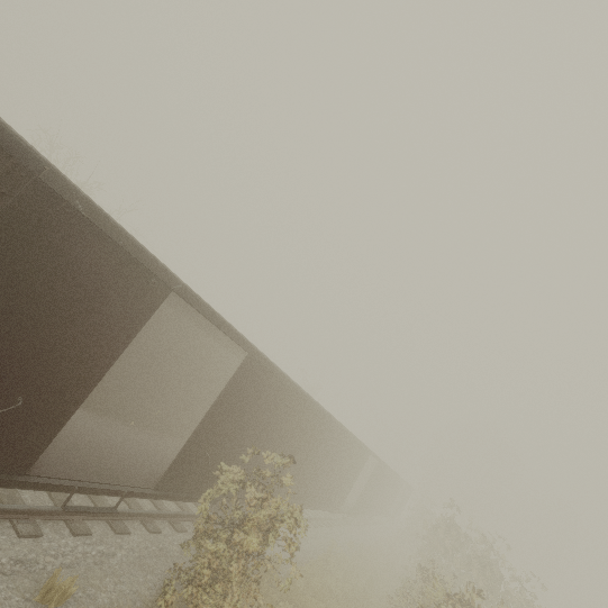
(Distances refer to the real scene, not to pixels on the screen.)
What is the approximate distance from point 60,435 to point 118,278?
4.04m

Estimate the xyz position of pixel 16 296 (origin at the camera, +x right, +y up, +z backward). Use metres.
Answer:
(-3.41, 0.08, -4.23)

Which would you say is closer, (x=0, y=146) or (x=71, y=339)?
(x=0, y=146)

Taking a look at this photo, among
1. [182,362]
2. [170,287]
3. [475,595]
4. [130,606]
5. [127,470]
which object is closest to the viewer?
[170,287]

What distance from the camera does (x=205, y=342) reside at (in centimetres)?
1165

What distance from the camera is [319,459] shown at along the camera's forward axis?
14.2m

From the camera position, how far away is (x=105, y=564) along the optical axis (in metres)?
6.62

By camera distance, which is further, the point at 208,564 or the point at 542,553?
the point at 542,553

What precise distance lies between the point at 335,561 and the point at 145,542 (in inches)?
409

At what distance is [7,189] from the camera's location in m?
3.87

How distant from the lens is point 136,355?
9.84 m

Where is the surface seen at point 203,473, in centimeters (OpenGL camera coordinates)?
(-238, -405, -839)

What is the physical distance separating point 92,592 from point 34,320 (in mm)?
4827

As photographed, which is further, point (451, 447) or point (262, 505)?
point (451, 447)

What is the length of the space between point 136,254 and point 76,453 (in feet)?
14.1

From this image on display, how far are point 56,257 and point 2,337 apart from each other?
1131 millimetres

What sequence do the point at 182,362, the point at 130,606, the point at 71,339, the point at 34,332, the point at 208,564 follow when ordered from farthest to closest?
the point at 182,362 > the point at 208,564 > the point at 130,606 > the point at 71,339 > the point at 34,332

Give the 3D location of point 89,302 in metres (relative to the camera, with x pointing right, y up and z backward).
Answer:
(-2.96, 0.00, -4.93)

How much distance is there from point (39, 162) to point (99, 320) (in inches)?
84.2
